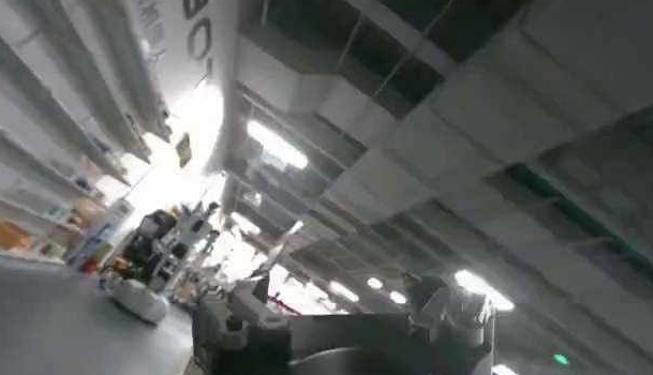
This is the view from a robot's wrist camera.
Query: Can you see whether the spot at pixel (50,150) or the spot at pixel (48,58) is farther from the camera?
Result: The spot at pixel (50,150)
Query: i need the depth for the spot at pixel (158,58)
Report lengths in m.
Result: 3.35 m
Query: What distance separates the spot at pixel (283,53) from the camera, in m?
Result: 4.74 m
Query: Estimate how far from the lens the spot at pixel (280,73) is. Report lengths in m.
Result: 4.91 m
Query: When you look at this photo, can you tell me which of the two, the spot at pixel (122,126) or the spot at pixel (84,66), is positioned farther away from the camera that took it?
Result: The spot at pixel (122,126)
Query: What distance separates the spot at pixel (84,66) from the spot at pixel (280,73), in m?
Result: 2.91 m
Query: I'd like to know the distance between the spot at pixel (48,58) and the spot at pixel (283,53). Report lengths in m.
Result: 3.00 m
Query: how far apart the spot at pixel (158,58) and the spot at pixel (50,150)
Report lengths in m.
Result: 1.25 m
